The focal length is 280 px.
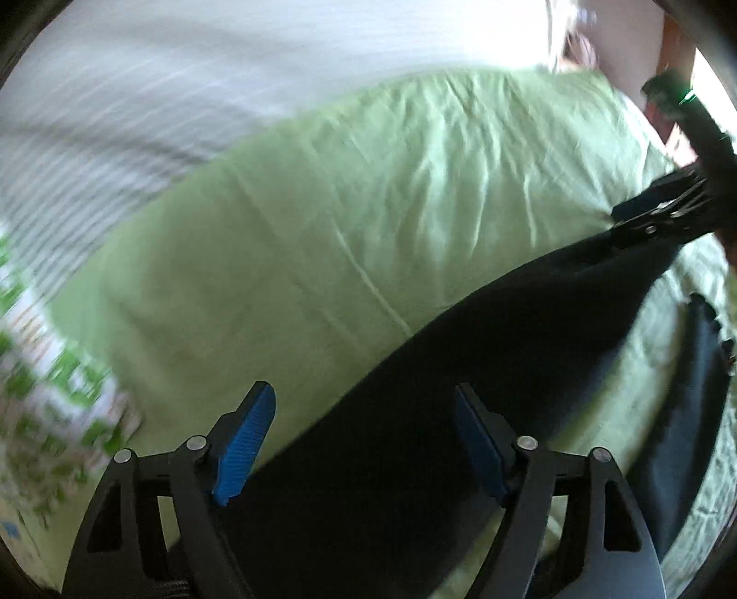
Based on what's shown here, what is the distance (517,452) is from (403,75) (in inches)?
12.39

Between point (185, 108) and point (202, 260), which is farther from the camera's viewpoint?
point (202, 260)

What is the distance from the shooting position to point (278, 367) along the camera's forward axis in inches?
7.83

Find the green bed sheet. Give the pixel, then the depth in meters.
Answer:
(346,207), 0.218 meters

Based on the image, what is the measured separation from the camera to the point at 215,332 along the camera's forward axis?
193mm

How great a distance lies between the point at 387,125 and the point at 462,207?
10.8 cm

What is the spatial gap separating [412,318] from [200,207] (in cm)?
19.0

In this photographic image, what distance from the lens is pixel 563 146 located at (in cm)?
24.1

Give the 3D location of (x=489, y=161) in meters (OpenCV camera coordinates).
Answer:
(0.127, -0.148, 0.236)

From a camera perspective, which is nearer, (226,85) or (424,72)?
(226,85)

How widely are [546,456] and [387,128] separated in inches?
10.77

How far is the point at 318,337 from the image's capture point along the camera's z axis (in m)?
0.205

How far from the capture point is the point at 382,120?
0.756 feet

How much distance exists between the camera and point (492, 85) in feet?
0.872

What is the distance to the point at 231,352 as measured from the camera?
195mm

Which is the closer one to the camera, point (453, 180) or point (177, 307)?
point (177, 307)

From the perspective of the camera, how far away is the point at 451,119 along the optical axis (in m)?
0.242

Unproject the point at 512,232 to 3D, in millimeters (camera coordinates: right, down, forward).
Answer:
(130, -66, 215)
